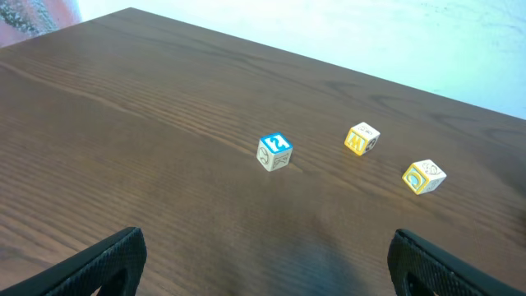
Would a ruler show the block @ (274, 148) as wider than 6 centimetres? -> no
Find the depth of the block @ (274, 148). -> I'd estimate 30.3 centimetres.
